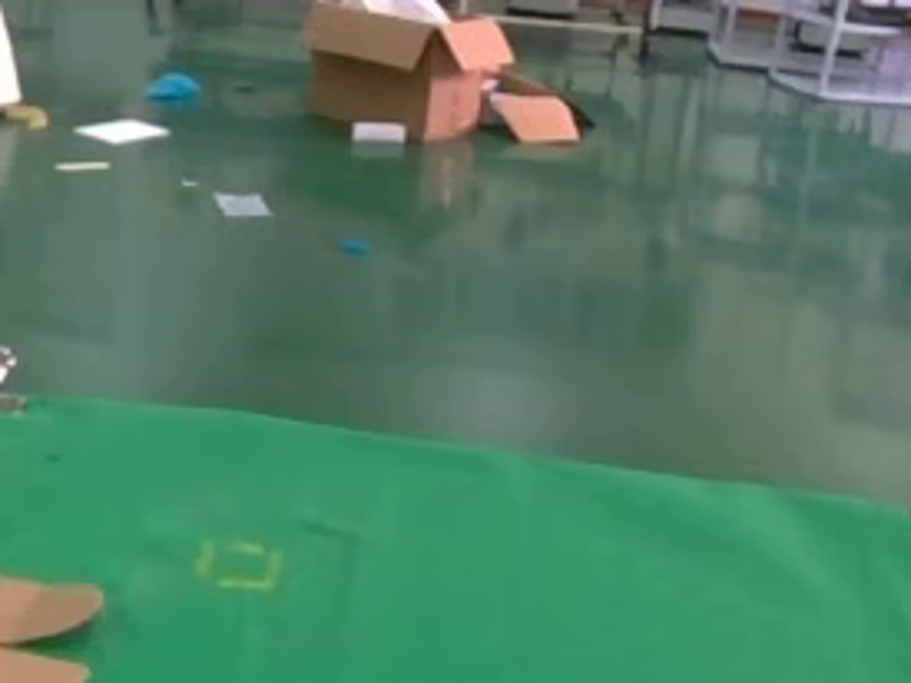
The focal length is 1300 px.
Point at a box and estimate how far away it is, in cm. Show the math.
Position in the image: (382, 71)
Endpoints: (311, 63), (482, 83)
Apparent size = √((482 − 311)² + (83 − 63)²) = 172 px
True size ≈ 55.1 cm
Depth = focal length × true size ÷ apparent size = 1300 × 55.1 ÷ 172 = 416.5 cm
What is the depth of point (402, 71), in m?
4.040
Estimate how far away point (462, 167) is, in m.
4.087
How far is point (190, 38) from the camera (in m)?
5.058
